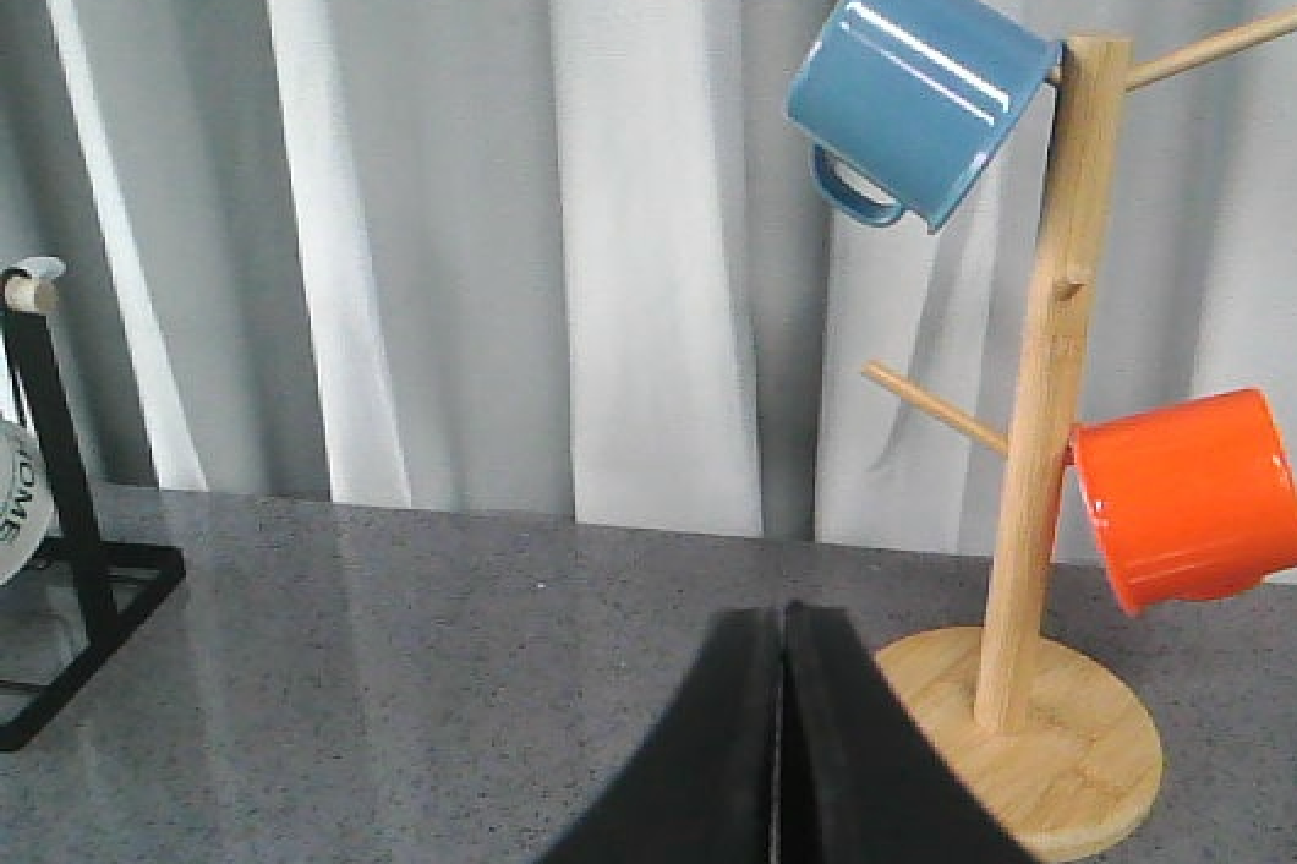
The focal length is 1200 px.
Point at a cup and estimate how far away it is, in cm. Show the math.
Pixel: (916, 79)
Edge pixels: (819, 41), (993, 155)
Size in the image = √((993 - 819)² + (155 - 41)²) = 208 px
Real size ≈ 6.6 cm
Depth = focal length · real size / size in the image = 1200 · 6.6 / 208 = 38.1 cm
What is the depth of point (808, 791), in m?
0.08
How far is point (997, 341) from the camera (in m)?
0.58
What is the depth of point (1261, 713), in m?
0.53
